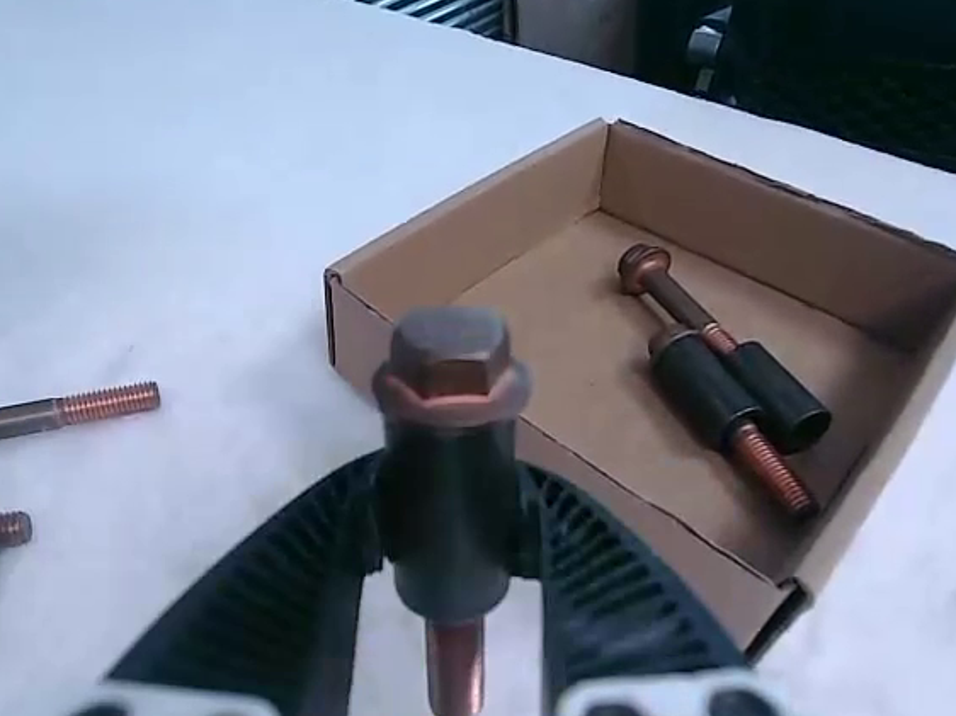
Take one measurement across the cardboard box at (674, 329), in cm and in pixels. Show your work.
Real span ≈ 16.1 cm
Edges: (466, 189), (889, 475)
Apparent span = √((889 - 466)² + (475 - 189)²) = 511 px
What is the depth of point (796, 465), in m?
0.243
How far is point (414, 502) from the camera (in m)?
0.116
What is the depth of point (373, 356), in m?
0.237
